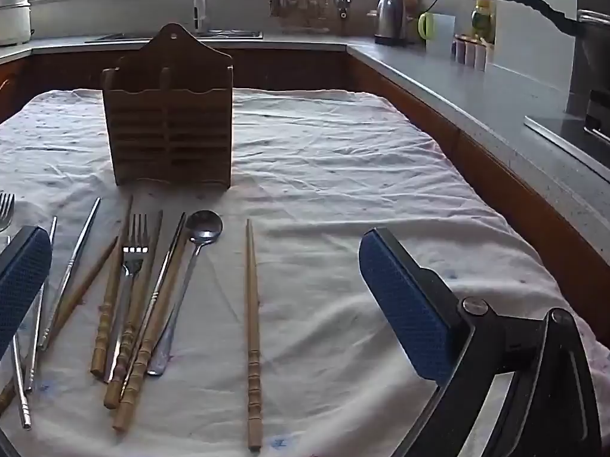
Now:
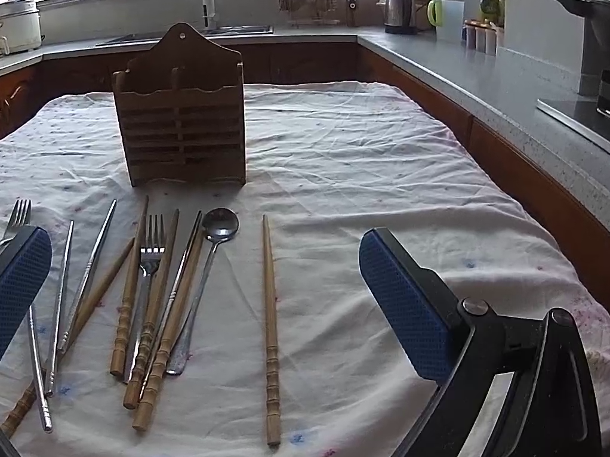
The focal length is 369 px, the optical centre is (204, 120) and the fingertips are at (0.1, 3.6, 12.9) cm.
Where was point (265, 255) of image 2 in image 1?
[248, 259]
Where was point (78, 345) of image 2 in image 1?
[58, 343]
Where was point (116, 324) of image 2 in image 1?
[97, 323]
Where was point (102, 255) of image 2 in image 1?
[85, 253]
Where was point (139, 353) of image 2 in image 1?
[120, 353]
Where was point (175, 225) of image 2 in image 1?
[159, 226]
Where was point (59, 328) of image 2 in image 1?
[40, 325]
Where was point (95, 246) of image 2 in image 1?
[78, 243]
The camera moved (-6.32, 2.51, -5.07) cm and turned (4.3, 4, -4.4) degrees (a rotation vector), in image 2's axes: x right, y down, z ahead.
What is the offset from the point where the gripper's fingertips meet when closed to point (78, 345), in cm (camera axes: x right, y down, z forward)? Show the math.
Match in image 1: (58, 343)
Lens distortion: too large to triangulate
Depth ≈ 21.3 cm
Right of the camera ≈ -8.8 cm
Down from the camera ≈ 15.8 cm
Offset = (right, down, depth) - fingertips = (-8.8, 15.8, 21.3) - (0.1, 3.6, 12.9) = (-8.9, 12.2, 8.4) cm
If I closed now, would that point be between the fingertips? no
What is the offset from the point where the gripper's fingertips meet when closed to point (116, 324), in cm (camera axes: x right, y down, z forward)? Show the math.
Match in image 1: (97, 323)
Lens distortion: too large to triangulate
Depth ≈ 23.4 cm
Right of the camera ≈ -6.4 cm
Down from the camera ≈ 14.9 cm
Offset = (right, down, depth) - fingertips = (-6.4, 14.9, 23.4) - (0.1, 3.6, 12.9) = (-6.5, 11.3, 10.5) cm
If I closed now, would that point be between the fingertips? no
